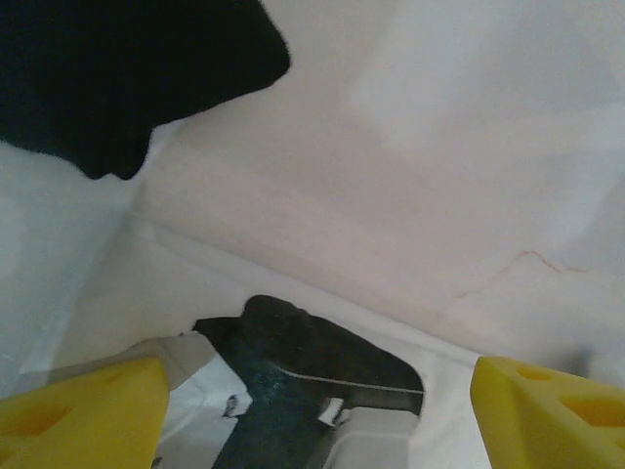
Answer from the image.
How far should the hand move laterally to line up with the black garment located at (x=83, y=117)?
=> Estimate: 4.1 cm left.
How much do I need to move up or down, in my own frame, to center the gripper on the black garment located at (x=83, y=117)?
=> That's 6.2 cm up, gripper frame.
